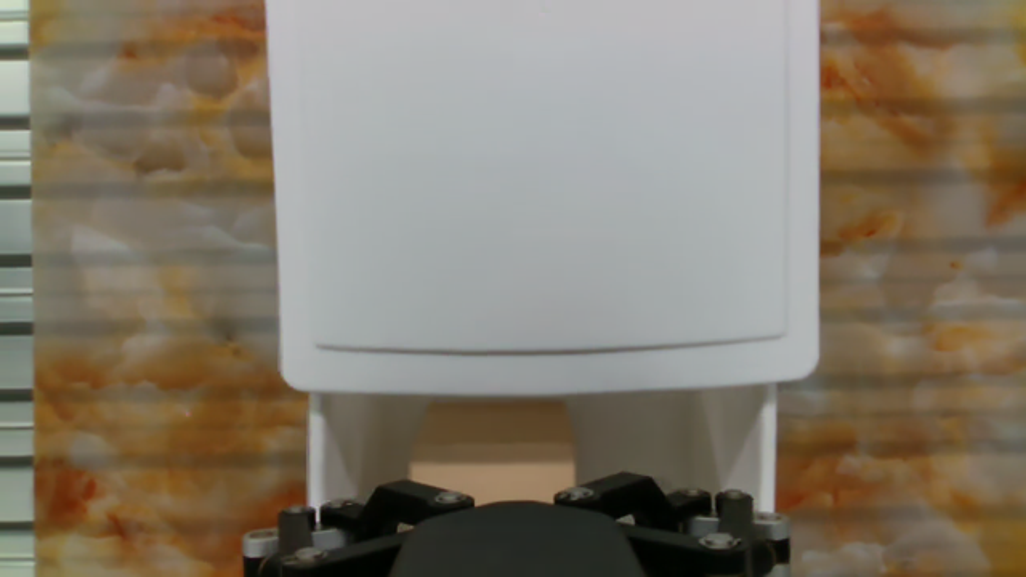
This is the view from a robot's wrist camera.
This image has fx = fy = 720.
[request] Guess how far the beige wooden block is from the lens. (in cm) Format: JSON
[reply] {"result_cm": 26.9}
